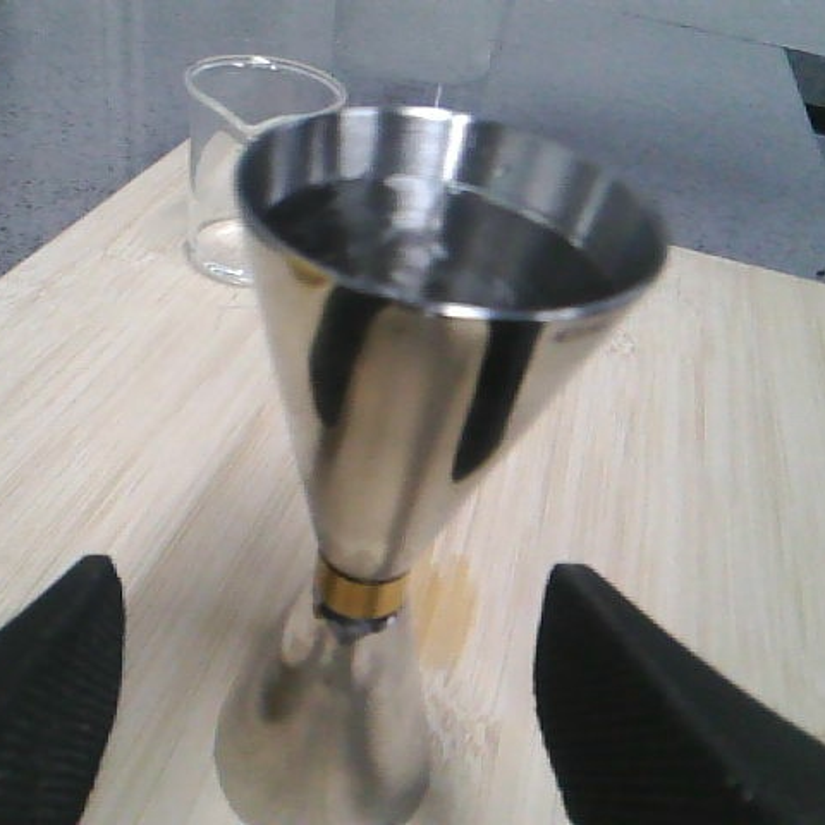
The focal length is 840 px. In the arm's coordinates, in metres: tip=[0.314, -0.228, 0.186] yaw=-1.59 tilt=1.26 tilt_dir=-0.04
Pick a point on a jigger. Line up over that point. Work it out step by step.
Jigger: pixel (413, 447)
Going straight down, the gripper lands at: (335, 618)
Gap right in the picture ≈ 0.005 m
Gap up in the picture ≈ -0.002 m
Picture right, in the arm's axes = (cos(yaw), sin(yaw)) = (cos(-1.59), sin(-1.59)) = (-0.019, -1.000)
Picture up, in the arm's axes = (-sin(yaw), cos(yaw)) = (1.000, -0.019)
Move = gap right * picture right + gap up * picture up = 0.005 * (-0.019, -1.000) + (-0.002) * (1.000, -0.019) = (-0.002, -0.005) m
New position = tip + move = (0.314, -0.228) + (-0.002, -0.005) = (0.312, -0.233) m
Length of the move = sqrt((-0.002)^2 + (-0.005)^2) = 0.005 m
Lined up before moving (within 0.02 m)? 0.005 < 0.02, so yes
